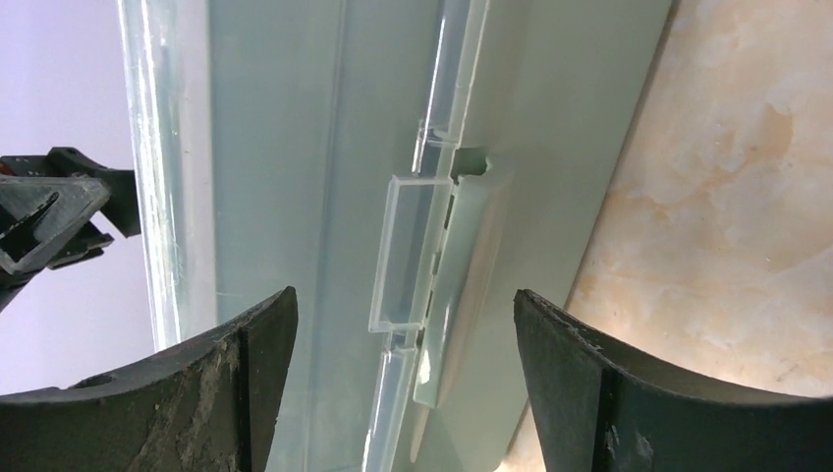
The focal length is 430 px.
[request] Estimate the distance from the fingertips to the side latch at [408, 251]. I need it in centimetres. Return JSON.
[reply] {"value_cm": 2.8}
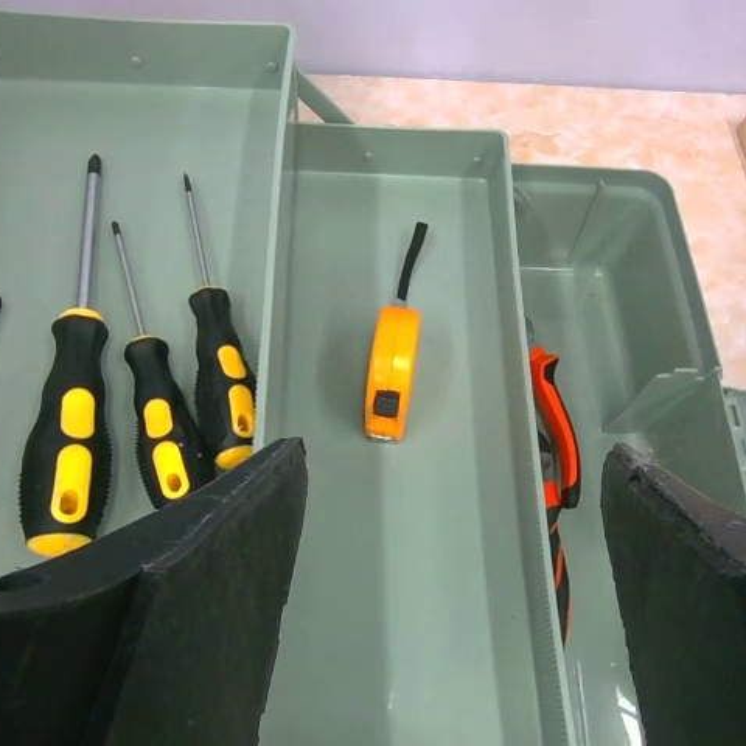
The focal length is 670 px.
[request] Estimate the distance from the fingertips to the orange tape measure. I need it in centimetres. Return JSON.
[reply] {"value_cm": 17.5}
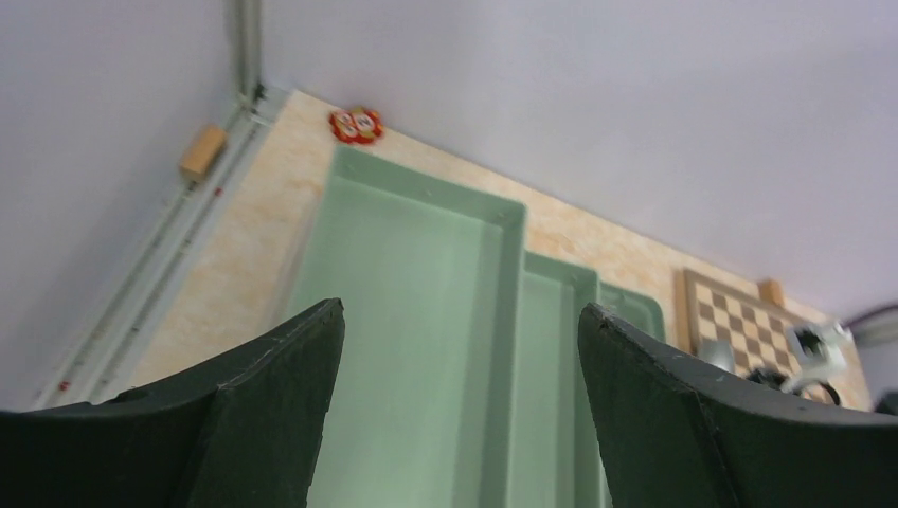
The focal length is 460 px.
[request] Estimate the distance from the fingertips to the outermost tray at [402, 296]. I need it in centimetres. Return JSON.
[reply] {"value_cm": 22.0}
